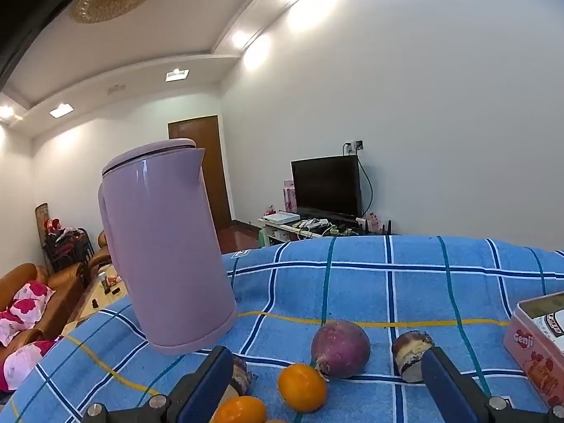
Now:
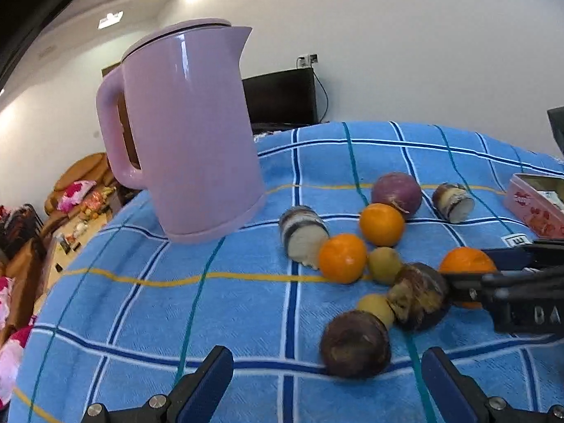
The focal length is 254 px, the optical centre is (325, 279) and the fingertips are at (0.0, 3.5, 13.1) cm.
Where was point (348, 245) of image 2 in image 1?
[243, 411]
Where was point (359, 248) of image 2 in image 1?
[256, 415]
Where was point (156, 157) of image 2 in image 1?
[129, 274]
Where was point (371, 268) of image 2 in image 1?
out of view
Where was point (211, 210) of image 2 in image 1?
[176, 329]
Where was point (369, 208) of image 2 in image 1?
[291, 368]
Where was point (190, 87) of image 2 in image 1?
[154, 211]
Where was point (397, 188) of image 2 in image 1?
[328, 347]
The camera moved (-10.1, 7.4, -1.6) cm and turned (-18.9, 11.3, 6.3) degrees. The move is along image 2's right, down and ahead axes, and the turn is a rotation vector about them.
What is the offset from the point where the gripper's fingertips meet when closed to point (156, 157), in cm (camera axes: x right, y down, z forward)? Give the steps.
In image 1: (129, 274)
Lens distortion: too large to triangulate
Estimated depth ~ 17.8 cm
Right of the camera ~ -15.9 cm
Down from the camera ~ -11.4 cm
Offset = (right, down, depth) - fingertips = (-15.9, -11.4, 17.8) - (0.0, 3.5, 13.1) = (-15.9, -14.9, 4.7) cm
Between the fingers? no
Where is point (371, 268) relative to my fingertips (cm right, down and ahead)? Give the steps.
In image 1: out of view, so can't triangulate
Estimated depth ~ 18.3 cm
Right of the camera = (x - centre x) * depth / focal length = (371 - 325) * 18.3 / 254 = 3.3 cm
Down from the camera = (y - centre y) * depth / focal length = (268 - 279) * 18.3 / 254 = -0.8 cm
Offset = (right, down, depth) - fingertips = (3.3, -0.8, 18.3) - (0.0, 3.5, 13.1) = (3.3, -4.3, 5.2) cm
Between the fingers? no
